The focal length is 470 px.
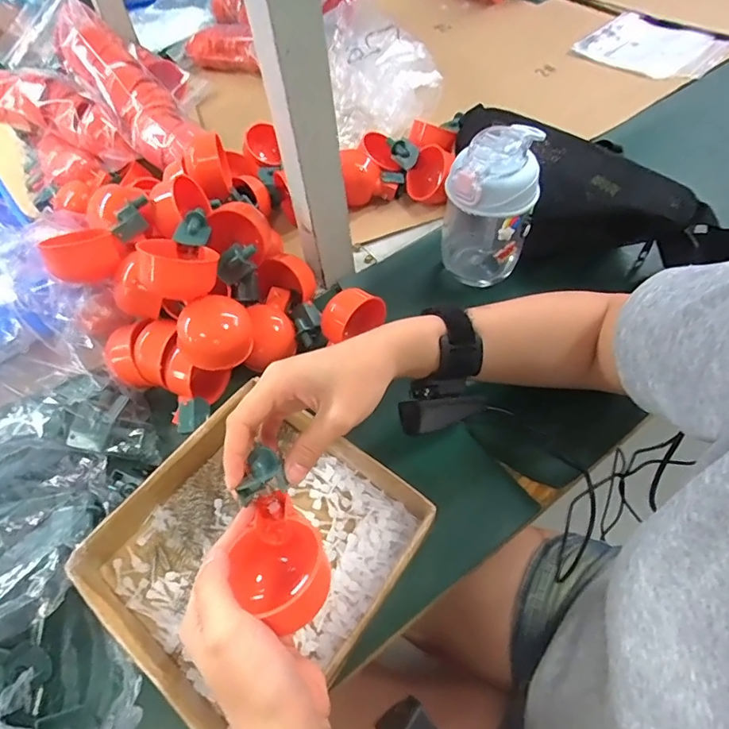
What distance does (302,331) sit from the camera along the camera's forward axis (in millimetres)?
455

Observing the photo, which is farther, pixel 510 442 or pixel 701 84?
pixel 701 84

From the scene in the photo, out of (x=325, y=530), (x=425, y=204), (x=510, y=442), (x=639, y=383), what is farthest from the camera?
(x=425, y=204)

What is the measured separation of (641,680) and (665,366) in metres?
0.18

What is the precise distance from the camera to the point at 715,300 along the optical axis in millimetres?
265

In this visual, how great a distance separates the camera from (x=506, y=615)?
501 millimetres

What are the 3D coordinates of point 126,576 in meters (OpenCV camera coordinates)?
(-0.178, 0.158, 0.349)

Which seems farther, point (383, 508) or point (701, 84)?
point (701, 84)

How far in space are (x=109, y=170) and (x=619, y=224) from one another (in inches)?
24.33

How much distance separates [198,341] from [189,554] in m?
0.17

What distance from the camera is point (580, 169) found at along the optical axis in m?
0.48

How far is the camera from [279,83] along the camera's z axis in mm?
347

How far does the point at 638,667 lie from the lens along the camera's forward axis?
9.88 inches

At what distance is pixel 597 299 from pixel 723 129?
46.2 cm

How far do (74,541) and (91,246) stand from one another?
0.796 ft

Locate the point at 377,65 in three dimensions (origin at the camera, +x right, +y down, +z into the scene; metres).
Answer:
(0.017, -0.387, 0.605)

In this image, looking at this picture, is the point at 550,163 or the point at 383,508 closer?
the point at 383,508

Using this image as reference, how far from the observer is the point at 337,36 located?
2.187 ft

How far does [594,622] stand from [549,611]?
0.07 metres

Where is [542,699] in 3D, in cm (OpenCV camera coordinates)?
(14.8, 27.8, 38.8)

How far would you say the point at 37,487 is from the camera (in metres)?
0.36

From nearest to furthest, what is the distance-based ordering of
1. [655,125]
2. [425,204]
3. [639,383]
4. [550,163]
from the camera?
[639,383]
[550,163]
[425,204]
[655,125]

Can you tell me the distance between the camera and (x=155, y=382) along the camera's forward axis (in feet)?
1.39
